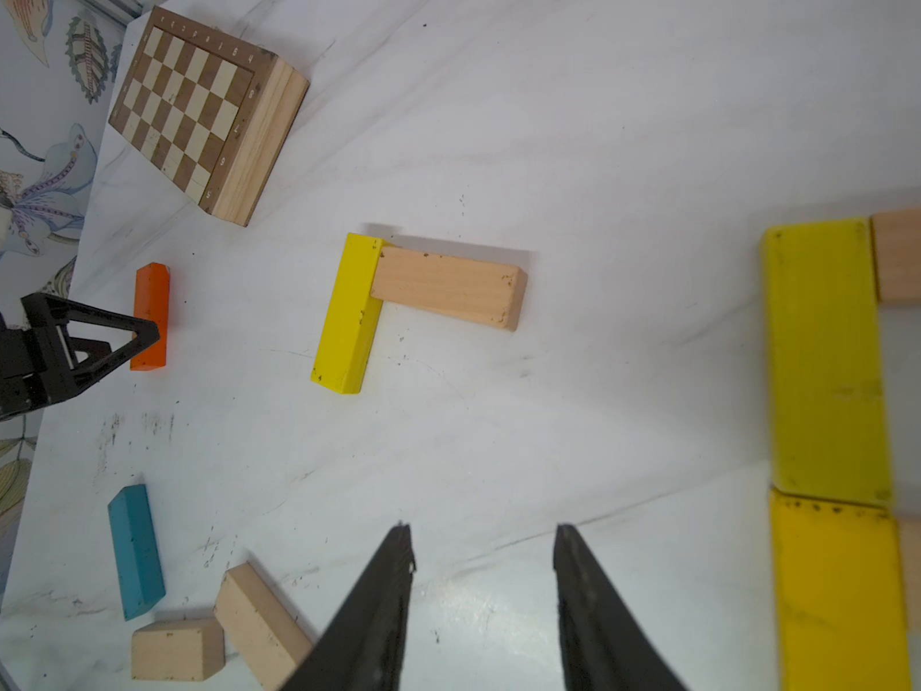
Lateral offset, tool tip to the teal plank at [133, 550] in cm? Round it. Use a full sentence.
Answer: Centering the tool tip on the teal plank at [133, 550] calls for a sideways translation of 27 centimeters left.
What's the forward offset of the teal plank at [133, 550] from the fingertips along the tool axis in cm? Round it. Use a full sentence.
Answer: Looking down the gripper's axis, the fingertips are behind the teal plank at [133, 550] by 13 centimeters.
